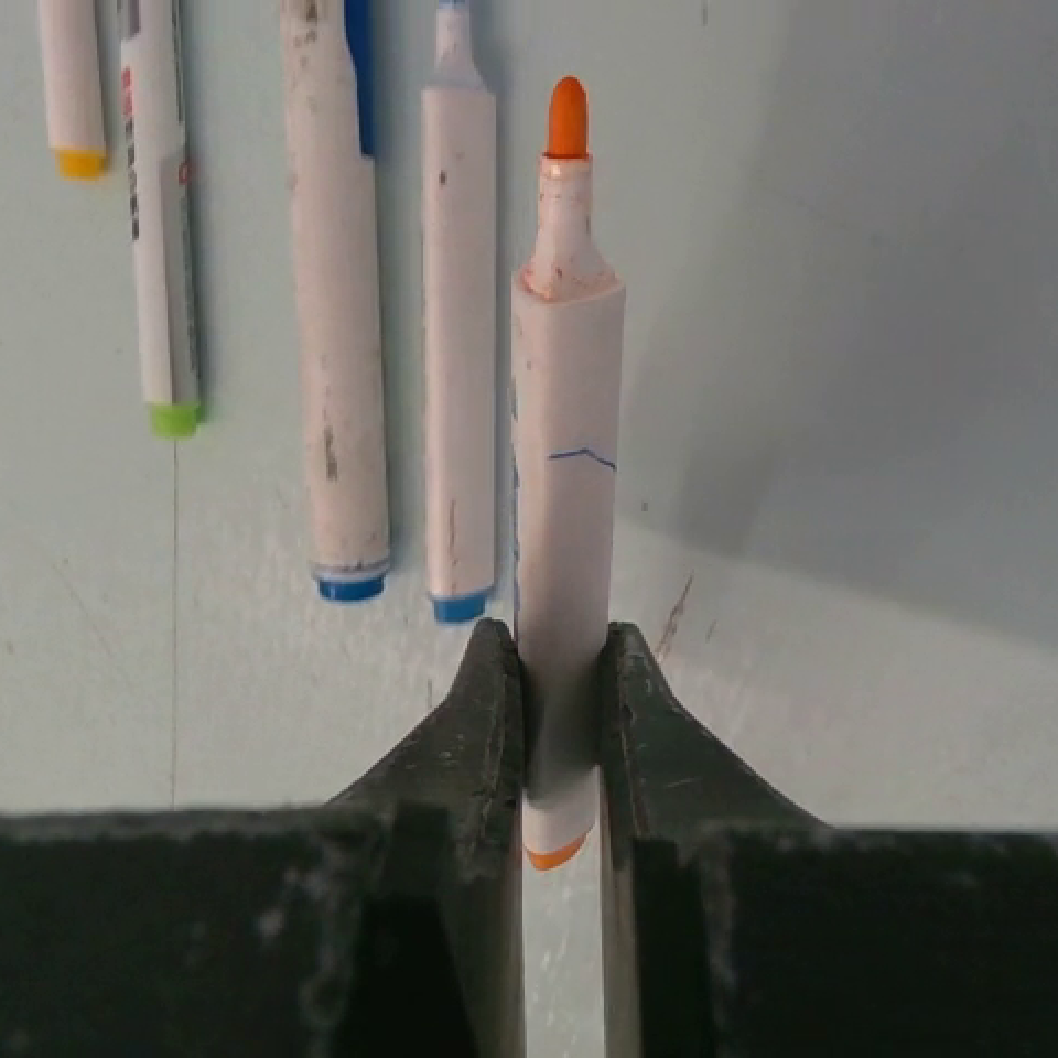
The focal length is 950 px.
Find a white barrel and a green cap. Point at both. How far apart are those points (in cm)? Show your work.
White barrel: at (331, 166), depth ≈ 15.7 cm
Green cap: at (175, 417), depth ≈ 19.0 cm
Difference across the image ≈ 5.5 cm
Depth difference = 19.0 − 15.7 = 3.3 cm
Distance = √(difference across the image² + depth difference²) = √(5.5² + 3.3²) = 6.4 cm
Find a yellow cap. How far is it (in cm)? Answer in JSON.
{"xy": [78, 164], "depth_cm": 18.3}
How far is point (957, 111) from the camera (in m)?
0.132
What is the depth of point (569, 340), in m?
0.104
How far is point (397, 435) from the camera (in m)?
0.178
